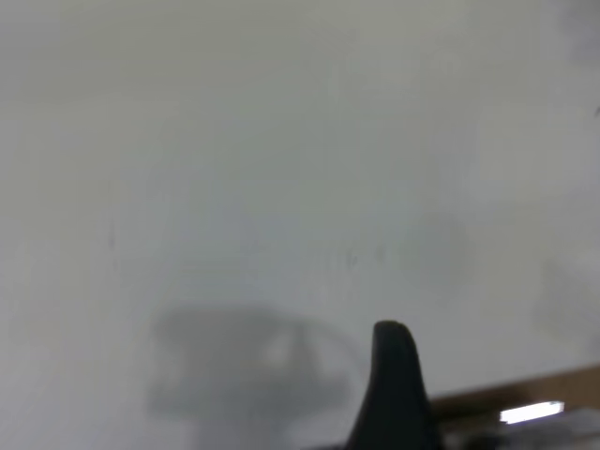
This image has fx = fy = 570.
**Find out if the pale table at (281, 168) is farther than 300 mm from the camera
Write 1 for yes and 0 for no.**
1

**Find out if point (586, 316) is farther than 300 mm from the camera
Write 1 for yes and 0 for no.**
1

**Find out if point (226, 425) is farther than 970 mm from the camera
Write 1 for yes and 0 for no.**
0

